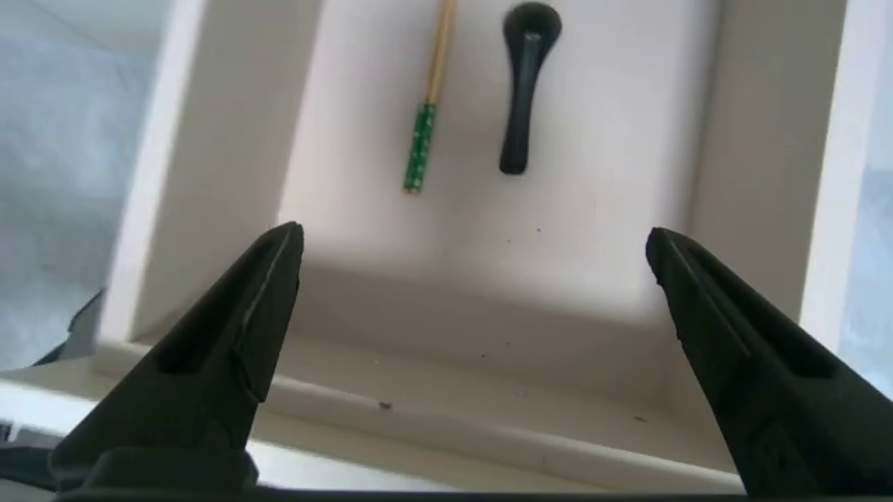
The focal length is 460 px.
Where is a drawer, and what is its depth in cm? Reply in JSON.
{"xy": [482, 346], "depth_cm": 36.8}
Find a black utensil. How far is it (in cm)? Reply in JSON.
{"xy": [532, 27], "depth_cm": 39.2}
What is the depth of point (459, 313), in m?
0.370
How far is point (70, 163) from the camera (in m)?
0.873
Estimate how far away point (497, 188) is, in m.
0.381
